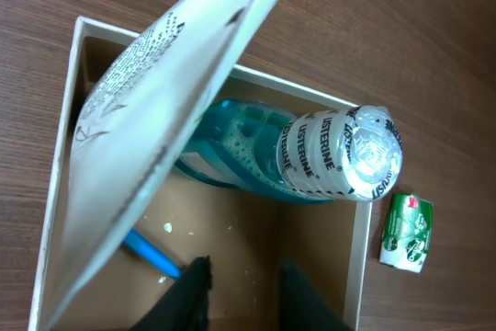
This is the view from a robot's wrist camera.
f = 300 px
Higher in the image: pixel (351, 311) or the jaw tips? The jaw tips are higher in the image.
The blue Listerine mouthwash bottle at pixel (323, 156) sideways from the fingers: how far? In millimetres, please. 25 millimetres to the right or so.
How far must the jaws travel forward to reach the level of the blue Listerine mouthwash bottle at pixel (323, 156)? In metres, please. About 0.013 metres along the axis.
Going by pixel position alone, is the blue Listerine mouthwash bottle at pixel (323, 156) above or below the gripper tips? The blue Listerine mouthwash bottle at pixel (323, 156) appears above the gripper tips in the image.
